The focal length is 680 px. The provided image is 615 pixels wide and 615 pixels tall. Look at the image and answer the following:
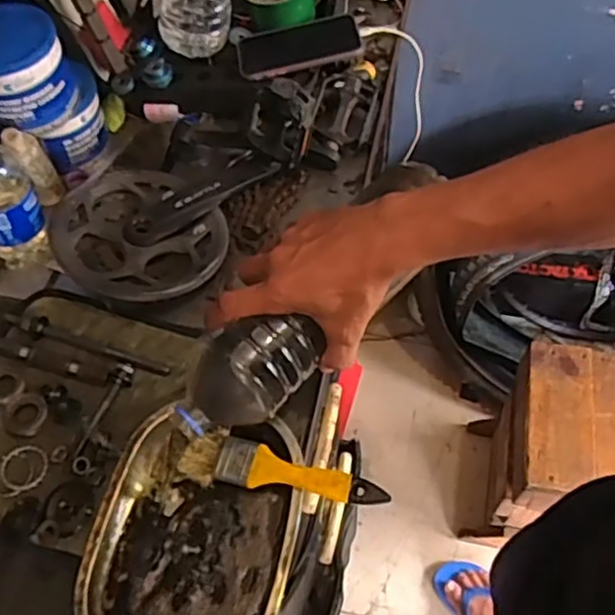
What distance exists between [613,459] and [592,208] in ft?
2.450

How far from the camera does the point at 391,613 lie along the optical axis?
52.21 inches

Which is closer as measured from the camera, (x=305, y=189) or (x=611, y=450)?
(x=305, y=189)

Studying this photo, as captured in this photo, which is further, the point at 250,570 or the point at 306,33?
the point at 306,33

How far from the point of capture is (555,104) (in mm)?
1207

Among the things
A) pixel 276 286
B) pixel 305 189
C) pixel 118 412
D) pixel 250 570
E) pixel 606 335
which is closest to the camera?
pixel 276 286

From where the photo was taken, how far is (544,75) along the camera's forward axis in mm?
1153

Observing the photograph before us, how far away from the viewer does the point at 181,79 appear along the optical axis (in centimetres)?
84.3

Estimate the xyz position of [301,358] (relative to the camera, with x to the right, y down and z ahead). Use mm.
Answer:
(-4, 39, 537)

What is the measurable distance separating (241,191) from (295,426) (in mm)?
289

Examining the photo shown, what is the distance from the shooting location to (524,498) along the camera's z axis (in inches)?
43.55

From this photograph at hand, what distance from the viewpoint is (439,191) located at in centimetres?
47.2

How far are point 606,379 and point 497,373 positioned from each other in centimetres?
40.0

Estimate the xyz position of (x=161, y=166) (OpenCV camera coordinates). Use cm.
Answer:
(-17.3, -16.8, 80.8)

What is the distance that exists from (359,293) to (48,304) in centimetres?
37.1

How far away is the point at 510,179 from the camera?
45.5 centimetres

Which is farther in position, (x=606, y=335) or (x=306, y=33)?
(x=606, y=335)

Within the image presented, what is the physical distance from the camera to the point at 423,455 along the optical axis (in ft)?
4.825

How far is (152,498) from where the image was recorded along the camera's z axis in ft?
1.933

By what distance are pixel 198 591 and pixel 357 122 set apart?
0.557 m

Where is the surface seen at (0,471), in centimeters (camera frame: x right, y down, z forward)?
(-26.6, 14.1, 61.3)

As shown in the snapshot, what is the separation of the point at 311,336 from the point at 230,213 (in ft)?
0.901

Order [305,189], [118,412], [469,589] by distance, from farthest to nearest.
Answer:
[469,589] > [305,189] > [118,412]
